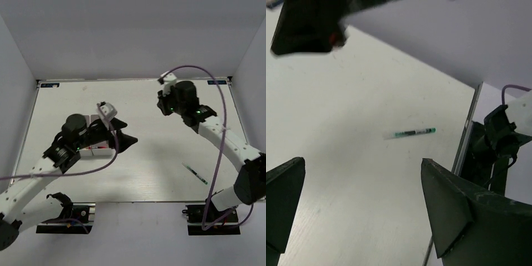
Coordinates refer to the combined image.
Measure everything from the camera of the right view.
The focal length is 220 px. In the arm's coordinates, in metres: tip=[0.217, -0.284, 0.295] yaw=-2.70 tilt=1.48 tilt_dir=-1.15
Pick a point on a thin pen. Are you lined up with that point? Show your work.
Thin pen: at (410, 133)
Spot straight below the gripper: (328, 237)
Gap right in the picture ≈ 0.171 m
Gap up in the picture ≈ 0.237 m
Picture right, in the arm's axes = (cos(yaw), sin(yaw)) = (cos(-2.70), sin(-2.70)) = (-0.904, -0.427)
Picture up, in the arm's axes = (-sin(yaw), cos(yaw)) = (0.427, -0.904)
Move = gap right × picture right + gap up × picture up = 0.171 × (-0.904, -0.427) + 0.237 × (0.427, -0.904) = (-0.053, -0.287) m
New position = tip + move = (0.217, -0.284) + (-0.053, -0.287) = (0.164, -0.571) m
Distance to move = √((-0.053)² + (-0.287)²) = 0.292 m
Lined up (within 0.02 m)? 0.292 ≥ 0.02, so no
